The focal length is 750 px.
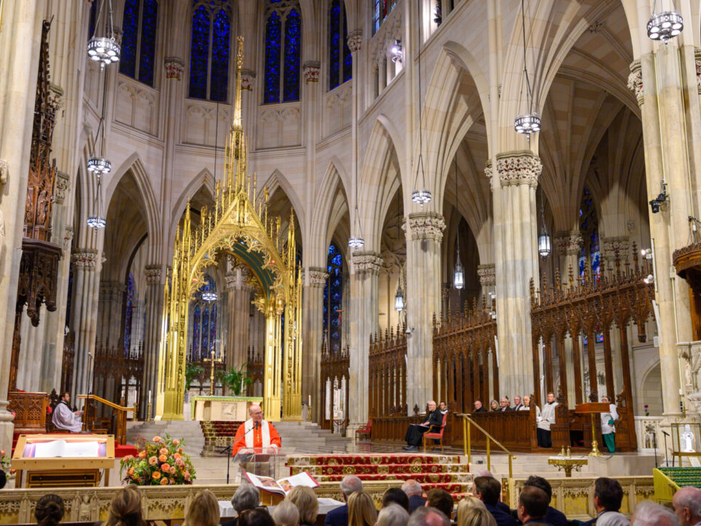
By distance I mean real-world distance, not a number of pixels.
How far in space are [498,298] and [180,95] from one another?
1692 cm

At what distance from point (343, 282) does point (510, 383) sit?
18999 mm

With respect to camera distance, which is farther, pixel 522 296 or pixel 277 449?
pixel 522 296

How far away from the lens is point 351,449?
18.6m

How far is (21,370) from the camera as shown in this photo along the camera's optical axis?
13903mm

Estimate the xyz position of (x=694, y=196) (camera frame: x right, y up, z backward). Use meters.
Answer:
(5.12, 0.99, -11.19)

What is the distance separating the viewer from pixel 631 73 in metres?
12.3

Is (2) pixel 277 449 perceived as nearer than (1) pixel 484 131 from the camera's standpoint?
Yes

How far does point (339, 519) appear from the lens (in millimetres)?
4500

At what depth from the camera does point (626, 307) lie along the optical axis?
43.8ft

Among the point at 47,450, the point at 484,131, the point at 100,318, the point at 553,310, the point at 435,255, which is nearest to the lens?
the point at 47,450

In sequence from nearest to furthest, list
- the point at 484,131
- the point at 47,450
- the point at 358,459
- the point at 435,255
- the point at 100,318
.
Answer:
the point at 47,450 → the point at 358,459 → the point at 435,255 → the point at 484,131 → the point at 100,318

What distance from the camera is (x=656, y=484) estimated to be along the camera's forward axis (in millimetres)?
7428

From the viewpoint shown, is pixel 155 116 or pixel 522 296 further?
pixel 155 116

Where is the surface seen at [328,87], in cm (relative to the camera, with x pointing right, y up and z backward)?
(-85, 673, -2894)

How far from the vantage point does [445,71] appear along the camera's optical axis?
20.2 metres

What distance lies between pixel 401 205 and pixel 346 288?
19.1ft

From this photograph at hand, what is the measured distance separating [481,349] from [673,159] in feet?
24.7

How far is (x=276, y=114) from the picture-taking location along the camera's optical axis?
2944 cm

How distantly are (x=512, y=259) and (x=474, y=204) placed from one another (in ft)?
37.6

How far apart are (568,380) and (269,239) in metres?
9.89

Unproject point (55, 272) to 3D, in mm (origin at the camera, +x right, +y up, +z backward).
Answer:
(-3988, -123, -10219)

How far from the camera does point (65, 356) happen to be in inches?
871
